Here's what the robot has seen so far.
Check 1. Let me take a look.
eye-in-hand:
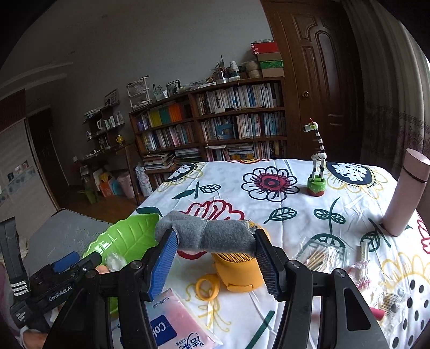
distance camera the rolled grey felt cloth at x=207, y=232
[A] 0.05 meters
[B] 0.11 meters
[B] 0.11 meters
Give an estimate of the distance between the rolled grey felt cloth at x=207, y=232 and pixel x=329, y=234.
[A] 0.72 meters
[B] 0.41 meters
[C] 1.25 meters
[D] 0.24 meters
[D] 0.24 meters
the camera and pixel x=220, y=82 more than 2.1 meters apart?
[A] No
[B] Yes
[A] No
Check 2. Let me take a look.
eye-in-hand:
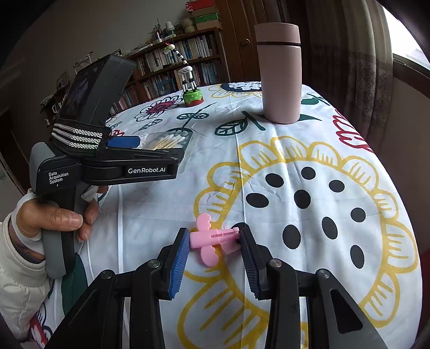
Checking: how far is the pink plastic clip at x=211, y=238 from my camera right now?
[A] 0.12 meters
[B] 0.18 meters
[A] 0.12 meters
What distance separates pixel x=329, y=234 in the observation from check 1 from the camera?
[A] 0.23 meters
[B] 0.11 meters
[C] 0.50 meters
[A] 0.23 meters
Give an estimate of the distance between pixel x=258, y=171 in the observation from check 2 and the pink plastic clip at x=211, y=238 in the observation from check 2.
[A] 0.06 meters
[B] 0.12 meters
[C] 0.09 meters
[C] 0.09 meters
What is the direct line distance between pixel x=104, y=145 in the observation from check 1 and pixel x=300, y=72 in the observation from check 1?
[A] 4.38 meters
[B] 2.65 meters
[B] 2.65 meters
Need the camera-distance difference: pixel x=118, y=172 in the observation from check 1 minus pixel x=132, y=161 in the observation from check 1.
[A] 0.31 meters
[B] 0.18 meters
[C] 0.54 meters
[C] 0.54 meters
